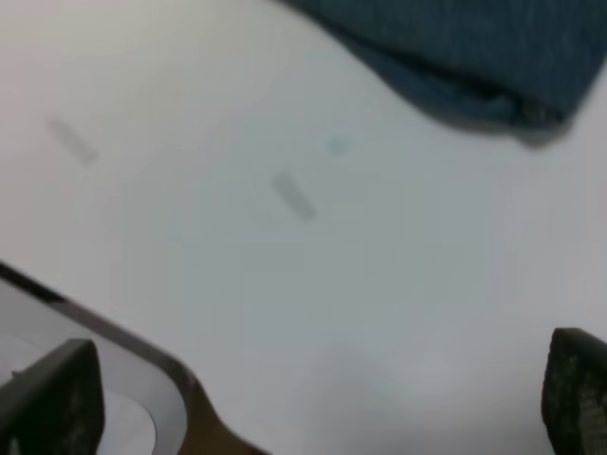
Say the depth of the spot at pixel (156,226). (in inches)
12.7
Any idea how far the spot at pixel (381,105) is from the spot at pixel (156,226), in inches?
5.6
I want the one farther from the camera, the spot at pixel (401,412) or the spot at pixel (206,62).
spot at pixel (401,412)
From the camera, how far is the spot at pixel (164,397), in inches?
13.5
